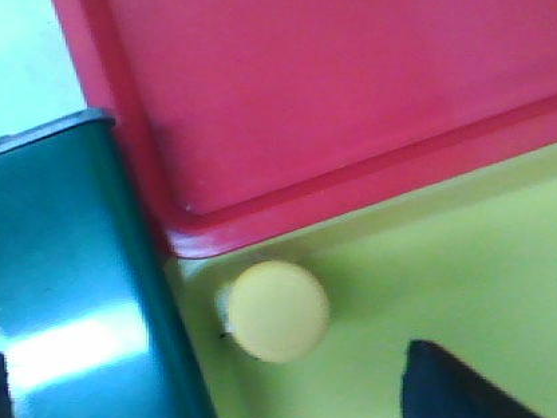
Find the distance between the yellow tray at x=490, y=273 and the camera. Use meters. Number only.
0.310
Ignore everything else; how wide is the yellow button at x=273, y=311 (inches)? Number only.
1.5
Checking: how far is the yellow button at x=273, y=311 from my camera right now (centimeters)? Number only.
24.2
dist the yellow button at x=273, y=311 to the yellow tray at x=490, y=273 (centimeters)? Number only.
12.8
